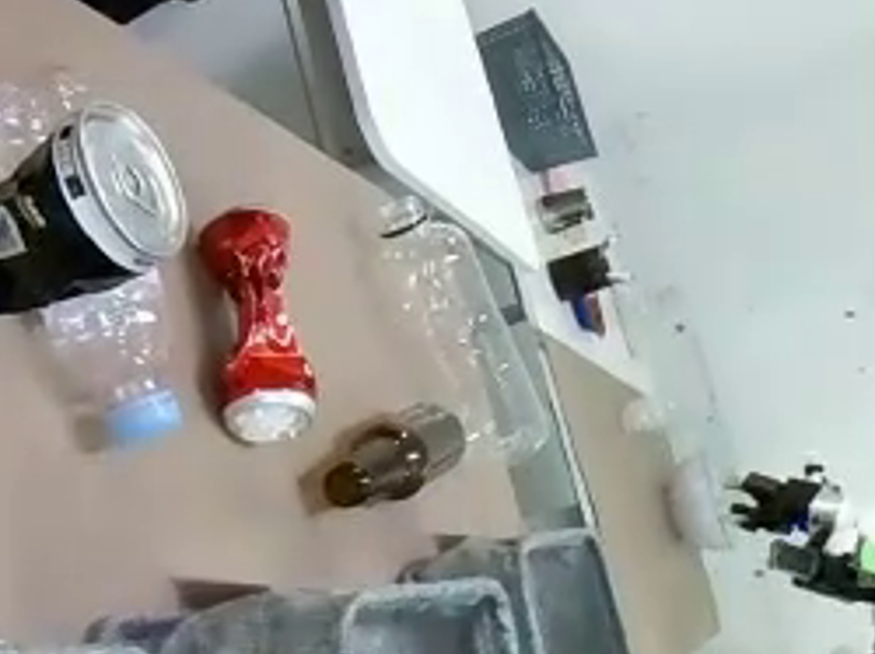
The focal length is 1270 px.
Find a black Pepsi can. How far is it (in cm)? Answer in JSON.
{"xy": [15, 246], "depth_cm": 37.1}
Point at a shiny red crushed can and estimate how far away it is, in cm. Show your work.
Position in the image: (264, 320)
Opposite edges: (242, 207), (274, 443)
Span in the image = √((274 − 242)² + (443 − 207)²) = 238 px
True span ≈ 13.4 cm
Distance = focal length × true span ÷ span in the image = 1270 × 13.4 ÷ 238 = 71.5 cm
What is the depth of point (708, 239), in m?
3.423
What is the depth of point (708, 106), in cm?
339.4
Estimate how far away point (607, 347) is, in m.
2.455
